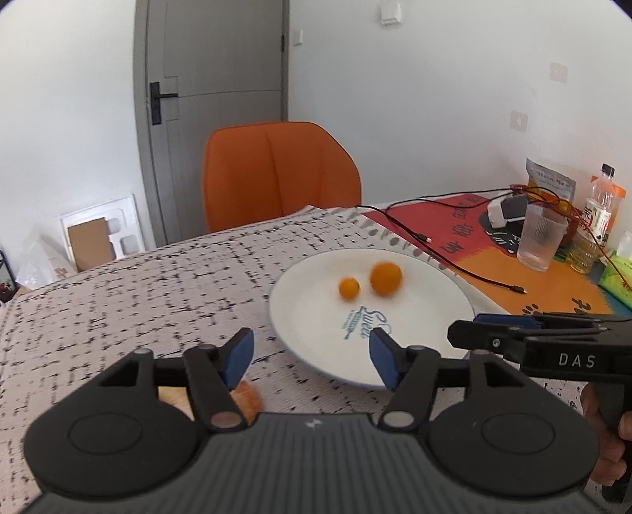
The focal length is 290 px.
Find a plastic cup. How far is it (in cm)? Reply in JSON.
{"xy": [545, 227], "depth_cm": 37.1}
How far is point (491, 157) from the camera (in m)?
0.72
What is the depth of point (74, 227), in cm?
118.2
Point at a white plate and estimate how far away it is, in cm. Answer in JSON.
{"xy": [323, 329], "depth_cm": 29.1}
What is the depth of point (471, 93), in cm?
68.8
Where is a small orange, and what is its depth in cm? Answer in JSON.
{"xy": [385, 273], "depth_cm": 32.3}
